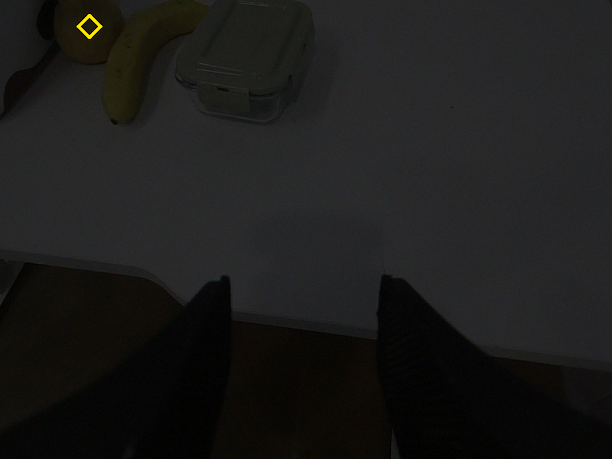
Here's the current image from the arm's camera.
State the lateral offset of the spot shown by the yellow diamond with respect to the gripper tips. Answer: I'd say 0.197 m to the left.
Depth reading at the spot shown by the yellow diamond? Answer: About 0.452 m from the camera.
